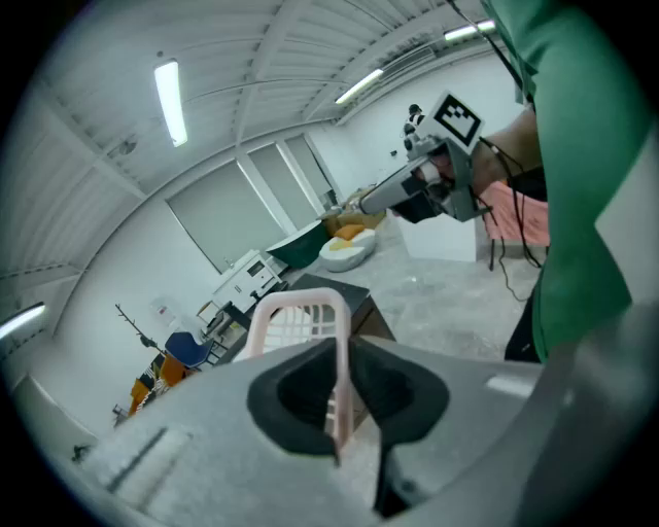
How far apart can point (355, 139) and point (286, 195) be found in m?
2.827

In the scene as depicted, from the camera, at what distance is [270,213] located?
3.064 metres

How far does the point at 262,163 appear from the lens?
281.3 cm

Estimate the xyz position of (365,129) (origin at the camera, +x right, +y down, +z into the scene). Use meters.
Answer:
(0.815, -3.739, 3.558)

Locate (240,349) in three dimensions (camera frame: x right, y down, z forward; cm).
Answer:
(-43.2, 39.8, 58.6)

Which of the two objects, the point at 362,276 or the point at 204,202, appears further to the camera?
the point at 204,202

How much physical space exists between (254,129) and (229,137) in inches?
21.53

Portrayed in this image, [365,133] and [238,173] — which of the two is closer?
[238,173]

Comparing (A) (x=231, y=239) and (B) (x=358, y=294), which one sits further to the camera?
(A) (x=231, y=239)

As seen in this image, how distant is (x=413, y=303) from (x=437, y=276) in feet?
1.192

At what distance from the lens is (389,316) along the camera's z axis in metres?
1.222

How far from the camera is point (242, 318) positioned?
0.629 metres

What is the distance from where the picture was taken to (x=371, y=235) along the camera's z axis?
2.136 metres

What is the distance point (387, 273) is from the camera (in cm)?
165.5

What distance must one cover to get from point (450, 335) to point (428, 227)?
92.9cm

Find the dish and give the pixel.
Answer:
(298, 318)

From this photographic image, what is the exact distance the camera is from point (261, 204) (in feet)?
9.585

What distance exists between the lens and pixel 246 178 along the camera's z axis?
266.9 cm
